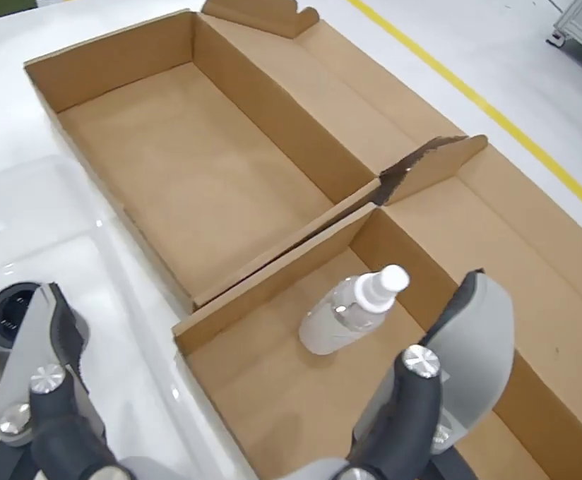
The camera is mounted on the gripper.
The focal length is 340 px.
What's the camera depth reading for the surface at (342, 260)?
35.9 centimetres

Work out how far the surface at (414, 265) is from the camera's viewpoint.
31.6 centimetres

Work out how far the surface at (573, 403) is from the surface at (325, 418).
19.6 centimetres

Going by depth from the camera, is the surface at (496, 55) the nearer one relative to the surface at (325, 418)?
No

Where along the depth axis is the surface at (573, 403), counting from the camera?
26.8 centimetres

Pick the nearer of the surface at (335, 24) and the surface at (94, 336).
The surface at (94, 336)

